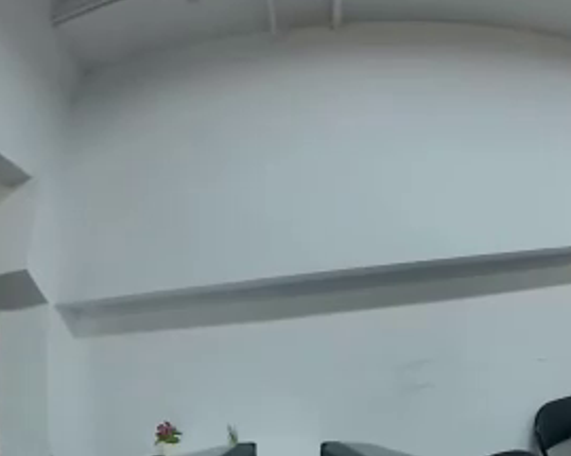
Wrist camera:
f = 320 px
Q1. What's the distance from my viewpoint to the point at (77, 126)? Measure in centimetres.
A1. 188.6 centimetres

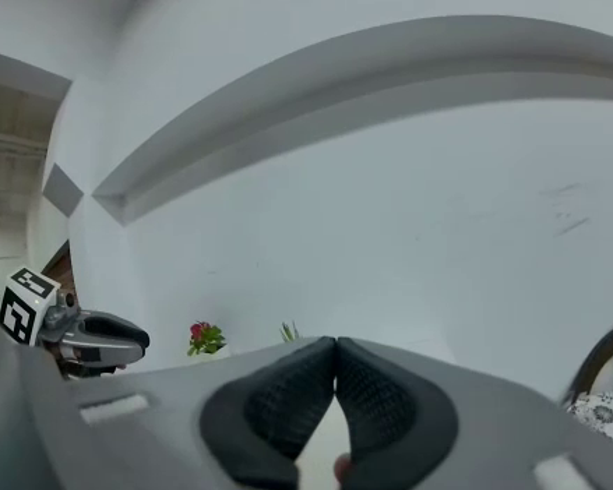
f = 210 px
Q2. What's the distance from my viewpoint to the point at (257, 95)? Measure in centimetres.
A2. 50.3 centimetres

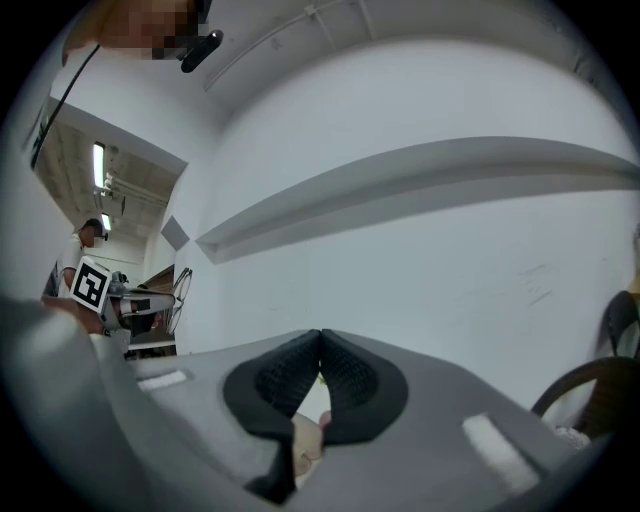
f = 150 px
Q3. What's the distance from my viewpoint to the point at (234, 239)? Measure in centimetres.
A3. 90.3 centimetres

